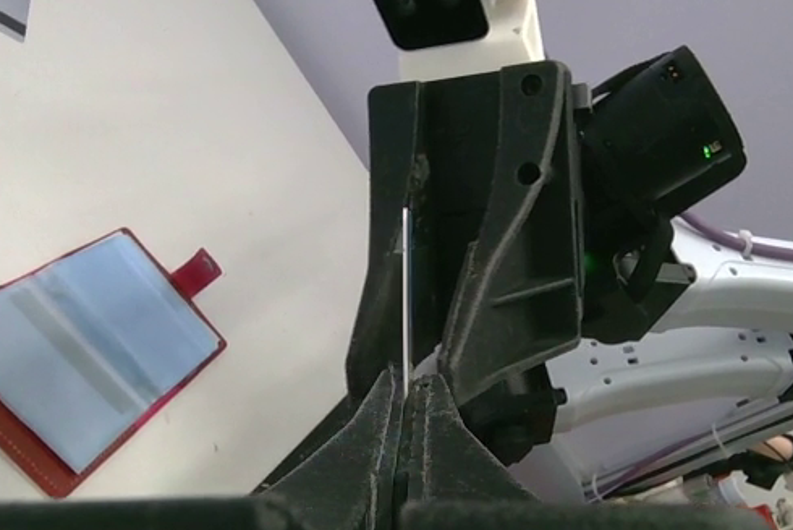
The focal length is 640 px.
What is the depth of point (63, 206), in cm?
38.9
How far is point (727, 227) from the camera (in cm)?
72.1
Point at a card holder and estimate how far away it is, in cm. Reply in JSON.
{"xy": [78, 359], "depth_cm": 34.1}
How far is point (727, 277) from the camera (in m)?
0.383
